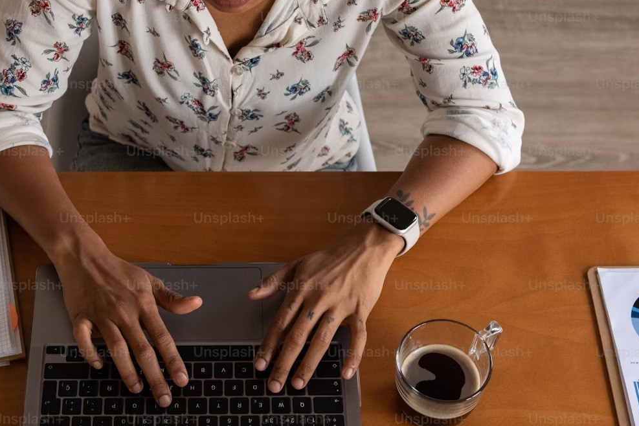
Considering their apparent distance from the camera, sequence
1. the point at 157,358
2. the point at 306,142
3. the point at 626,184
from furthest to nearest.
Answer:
the point at 306,142, the point at 626,184, the point at 157,358

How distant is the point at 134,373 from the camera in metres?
1.09

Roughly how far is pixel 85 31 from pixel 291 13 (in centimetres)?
30

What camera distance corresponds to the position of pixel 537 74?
8.45ft

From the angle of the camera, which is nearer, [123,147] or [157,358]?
[157,358]

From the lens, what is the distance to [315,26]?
4.50 feet

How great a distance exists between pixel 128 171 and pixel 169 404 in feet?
1.86

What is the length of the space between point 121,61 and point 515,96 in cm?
138

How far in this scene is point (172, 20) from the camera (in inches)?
52.0

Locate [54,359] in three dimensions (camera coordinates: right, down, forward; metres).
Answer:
(-0.32, 0.17, 1.12)

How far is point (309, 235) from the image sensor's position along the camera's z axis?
1267 mm

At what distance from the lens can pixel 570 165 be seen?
2.45 meters

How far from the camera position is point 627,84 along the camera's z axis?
8.49ft

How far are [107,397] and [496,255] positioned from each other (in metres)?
0.53

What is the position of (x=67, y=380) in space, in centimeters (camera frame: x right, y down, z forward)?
(-30, 20, 111)

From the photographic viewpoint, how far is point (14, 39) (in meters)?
1.27

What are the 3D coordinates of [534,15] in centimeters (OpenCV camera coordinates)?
(59, -54, 266)

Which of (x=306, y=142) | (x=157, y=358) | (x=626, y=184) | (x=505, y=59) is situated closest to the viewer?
(x=157, y=358)

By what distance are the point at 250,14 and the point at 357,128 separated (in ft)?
1.31

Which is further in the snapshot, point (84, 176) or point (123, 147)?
point (123, 147)

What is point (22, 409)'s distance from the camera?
3.61 feet

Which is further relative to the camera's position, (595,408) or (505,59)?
(505,59)

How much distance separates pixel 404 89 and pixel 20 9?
56.0 inches
